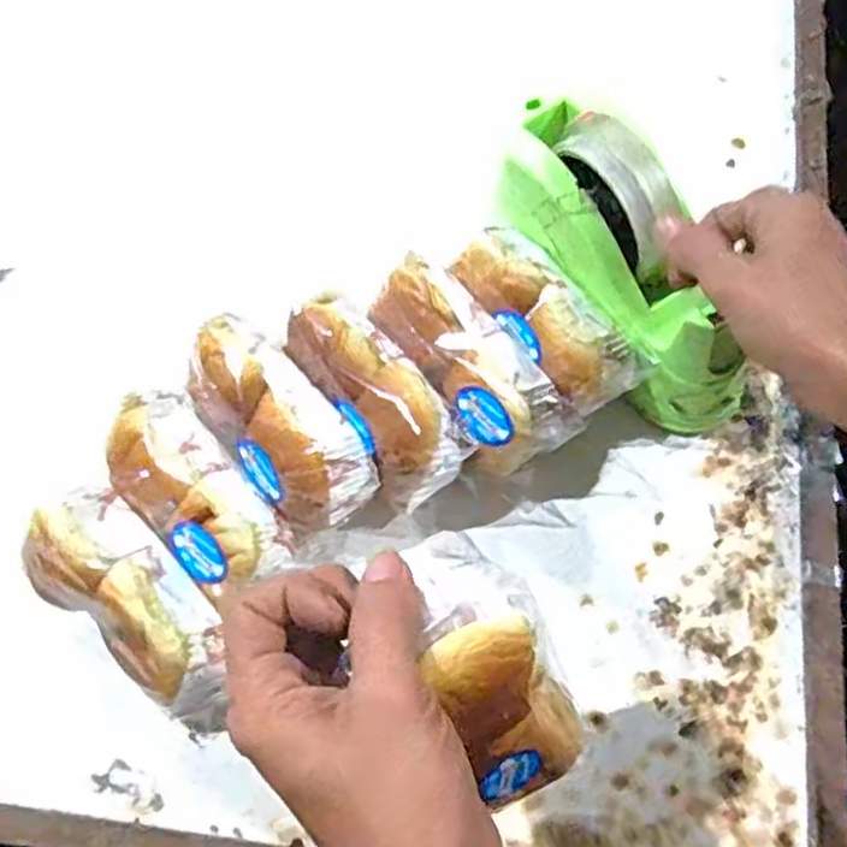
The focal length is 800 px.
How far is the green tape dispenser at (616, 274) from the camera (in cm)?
43.7
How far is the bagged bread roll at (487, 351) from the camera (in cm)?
46.8
